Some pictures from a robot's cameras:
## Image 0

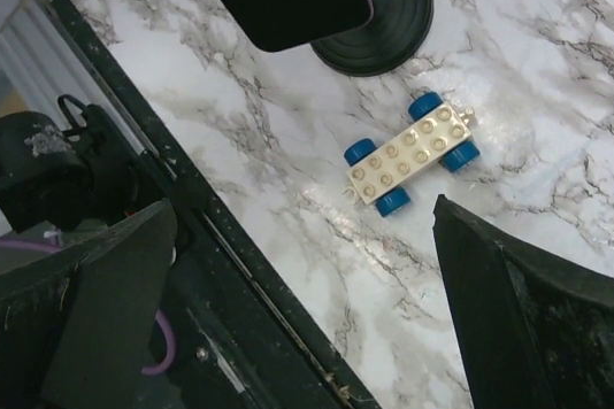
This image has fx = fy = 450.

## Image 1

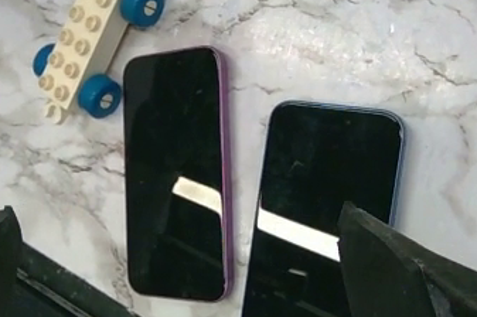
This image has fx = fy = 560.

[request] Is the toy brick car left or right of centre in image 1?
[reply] left
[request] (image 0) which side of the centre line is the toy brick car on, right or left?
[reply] right
